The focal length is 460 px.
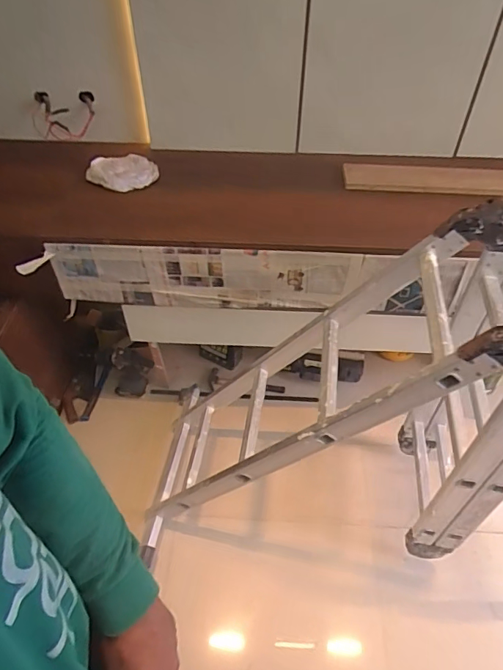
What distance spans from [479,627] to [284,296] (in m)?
1.032

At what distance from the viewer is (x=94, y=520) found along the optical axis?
45.2 centimetres

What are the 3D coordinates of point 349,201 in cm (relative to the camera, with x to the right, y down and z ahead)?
(25.7, -34.9, 121.2)

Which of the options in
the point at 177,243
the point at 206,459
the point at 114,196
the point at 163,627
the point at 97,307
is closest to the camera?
the point at 163,627

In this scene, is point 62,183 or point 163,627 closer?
point 163,627

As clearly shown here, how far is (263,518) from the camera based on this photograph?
141.1cm

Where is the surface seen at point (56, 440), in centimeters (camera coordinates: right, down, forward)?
(-18.4, 10.0, 43.7)

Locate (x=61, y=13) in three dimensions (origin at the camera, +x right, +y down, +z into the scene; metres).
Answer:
(-0.478, -0.810, 1.165)

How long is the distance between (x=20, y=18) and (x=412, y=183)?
1.118 metres

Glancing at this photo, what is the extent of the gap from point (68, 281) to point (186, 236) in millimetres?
344

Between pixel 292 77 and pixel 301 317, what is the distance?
60.8 cm

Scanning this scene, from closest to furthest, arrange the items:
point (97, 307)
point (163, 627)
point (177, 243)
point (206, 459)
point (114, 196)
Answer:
1. point (163, 627)
2. point (177, 243)
3. point (114, 196)
4. point (206, 459)
5. point (97, 307)

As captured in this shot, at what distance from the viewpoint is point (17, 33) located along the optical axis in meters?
1.228

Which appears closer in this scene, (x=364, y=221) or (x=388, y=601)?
(x=364, y=221)

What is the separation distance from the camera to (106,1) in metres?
1.099

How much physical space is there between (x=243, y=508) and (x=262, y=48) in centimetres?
125.3

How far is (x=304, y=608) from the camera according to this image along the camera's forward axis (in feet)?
4.295

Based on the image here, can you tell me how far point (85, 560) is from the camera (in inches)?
17.39

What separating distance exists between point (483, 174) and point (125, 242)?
3.198 ft

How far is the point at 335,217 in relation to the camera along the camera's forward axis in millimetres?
1158

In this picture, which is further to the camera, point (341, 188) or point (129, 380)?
point (129, 380)

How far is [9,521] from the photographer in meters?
0.292

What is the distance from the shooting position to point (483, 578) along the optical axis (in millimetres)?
1317
